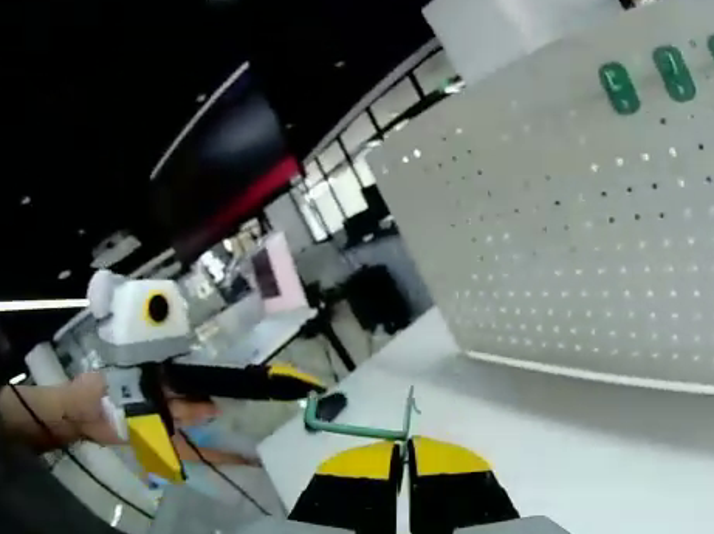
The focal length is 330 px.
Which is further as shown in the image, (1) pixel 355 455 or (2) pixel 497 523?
(1) pixel 355 455

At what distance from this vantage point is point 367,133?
4746 mm

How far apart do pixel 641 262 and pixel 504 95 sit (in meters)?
0.203

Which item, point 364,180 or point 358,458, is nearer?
point 358,458

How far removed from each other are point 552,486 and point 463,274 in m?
0.297

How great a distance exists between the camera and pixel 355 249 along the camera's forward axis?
3001mm

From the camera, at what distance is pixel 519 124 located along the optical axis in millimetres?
260

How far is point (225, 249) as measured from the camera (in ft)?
15.916

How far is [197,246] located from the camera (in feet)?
3.036

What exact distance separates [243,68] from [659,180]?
2.703ft

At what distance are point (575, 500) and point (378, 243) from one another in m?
2.517

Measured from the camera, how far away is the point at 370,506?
6.2 centimetres

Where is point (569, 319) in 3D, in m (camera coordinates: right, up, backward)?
(0.241, -0.059, -0.316)

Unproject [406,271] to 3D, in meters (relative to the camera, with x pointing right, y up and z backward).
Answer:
(0.388, -0.036, -2.558)

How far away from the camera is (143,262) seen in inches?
211.18

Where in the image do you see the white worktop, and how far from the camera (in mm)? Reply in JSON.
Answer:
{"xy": [645, 475], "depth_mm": 160}

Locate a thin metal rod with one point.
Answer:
(361,431)

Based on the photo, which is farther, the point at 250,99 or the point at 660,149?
the point at 250,99

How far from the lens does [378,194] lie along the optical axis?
3.035m
